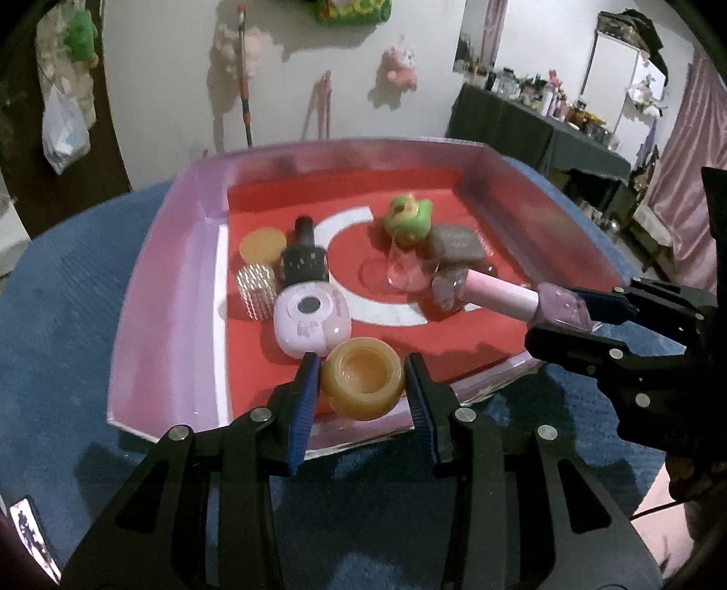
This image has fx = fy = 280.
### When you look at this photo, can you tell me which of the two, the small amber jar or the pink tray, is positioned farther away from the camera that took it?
the pink tray

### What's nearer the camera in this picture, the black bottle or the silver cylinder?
the silver cylinder

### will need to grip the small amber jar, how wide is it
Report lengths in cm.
3.4 cm

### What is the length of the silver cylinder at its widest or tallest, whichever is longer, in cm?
3.7 cm

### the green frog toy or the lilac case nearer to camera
the lilac case

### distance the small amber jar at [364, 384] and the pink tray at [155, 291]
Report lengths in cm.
12.8 cm

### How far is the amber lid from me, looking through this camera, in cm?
20.4 cm

